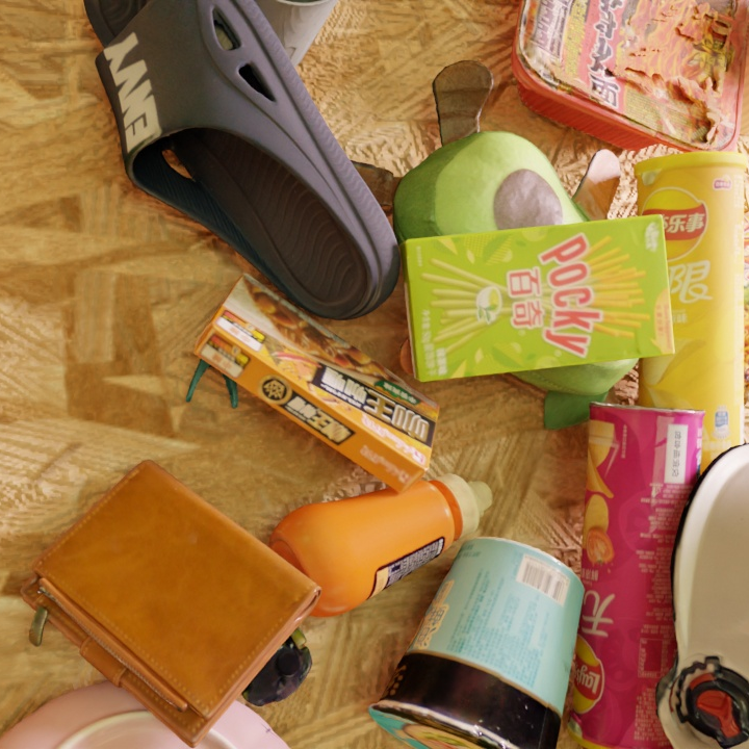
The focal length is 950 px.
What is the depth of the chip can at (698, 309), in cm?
64.5
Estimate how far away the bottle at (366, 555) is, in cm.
58.2
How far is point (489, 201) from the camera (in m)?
0.583
